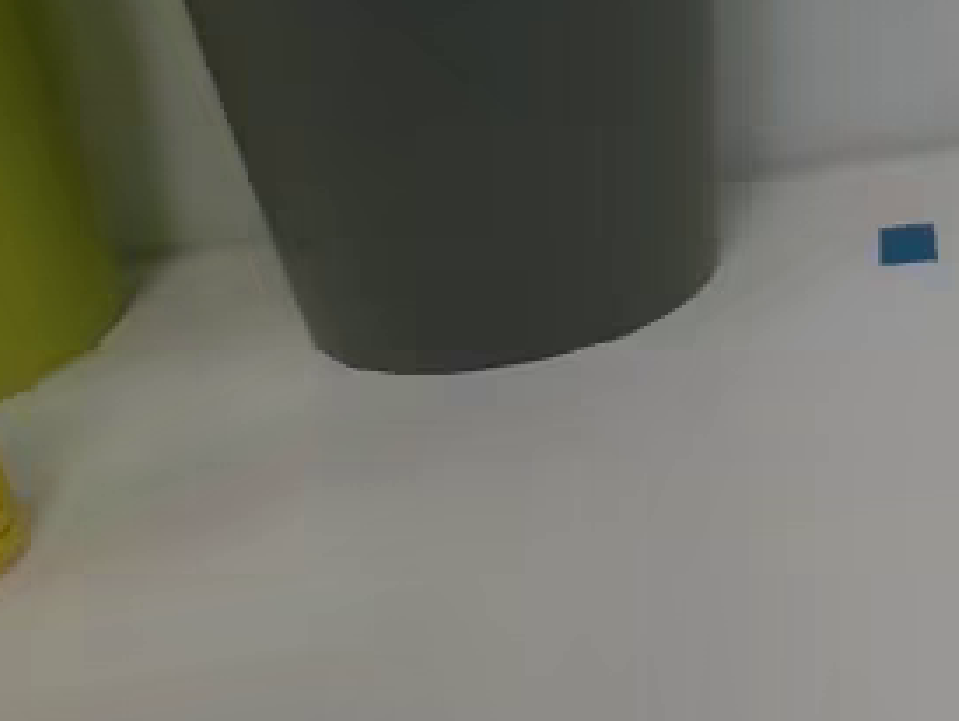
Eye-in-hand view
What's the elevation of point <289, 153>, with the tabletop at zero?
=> It's 79 mm up.
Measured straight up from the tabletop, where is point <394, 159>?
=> Its height is 74 mm.
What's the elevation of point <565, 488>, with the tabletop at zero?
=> It's 0 mm up.
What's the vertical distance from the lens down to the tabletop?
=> The camera is at 182 mm.
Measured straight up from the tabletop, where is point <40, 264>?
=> Its height is 41 mm.
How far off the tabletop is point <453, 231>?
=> It's 49 mm up.
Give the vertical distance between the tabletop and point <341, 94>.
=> Its height is 96 mm.
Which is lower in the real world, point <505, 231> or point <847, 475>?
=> Point <847, 475> is lower.
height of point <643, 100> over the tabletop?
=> Its height is 74 mm.
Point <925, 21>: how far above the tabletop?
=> It's 49 mm up.
